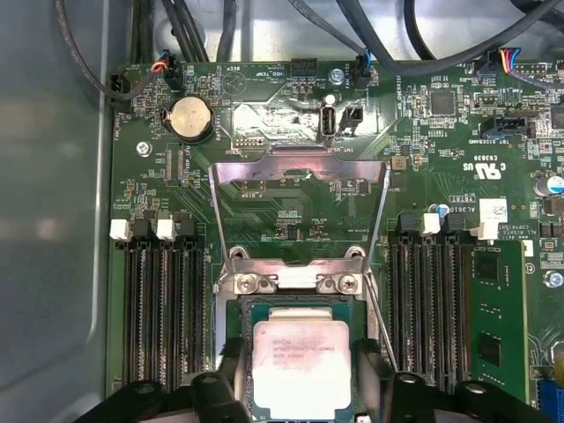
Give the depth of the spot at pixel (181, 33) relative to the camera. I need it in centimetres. 18.4
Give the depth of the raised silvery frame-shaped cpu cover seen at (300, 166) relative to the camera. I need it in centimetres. 16.8
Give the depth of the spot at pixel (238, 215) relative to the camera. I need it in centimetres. 16.7
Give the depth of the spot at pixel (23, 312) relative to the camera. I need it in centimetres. 11.7
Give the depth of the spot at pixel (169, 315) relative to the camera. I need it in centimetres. 16.3
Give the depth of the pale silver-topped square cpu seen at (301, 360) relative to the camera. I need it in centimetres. 15.3
